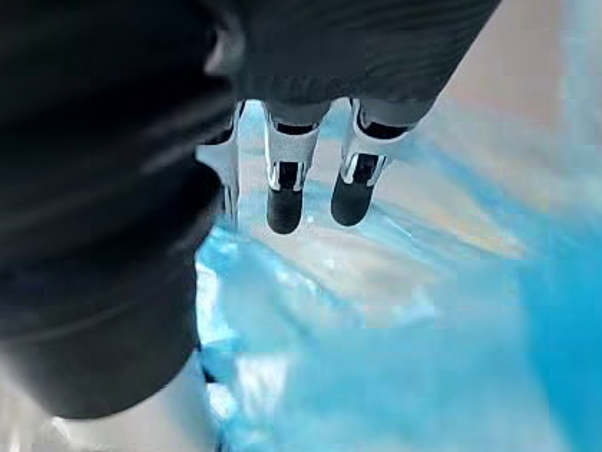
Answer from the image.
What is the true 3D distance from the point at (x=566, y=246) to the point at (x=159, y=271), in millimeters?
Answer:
Estimated: 161 mm.
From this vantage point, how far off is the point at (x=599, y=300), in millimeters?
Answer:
About 164 mm.
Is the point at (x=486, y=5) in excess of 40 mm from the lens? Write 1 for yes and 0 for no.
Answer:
1
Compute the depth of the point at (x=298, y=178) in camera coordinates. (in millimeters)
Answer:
150 mm, roughly.
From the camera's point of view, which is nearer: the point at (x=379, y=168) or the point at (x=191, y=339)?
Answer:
The point at (x=191, y=339) sits closer.
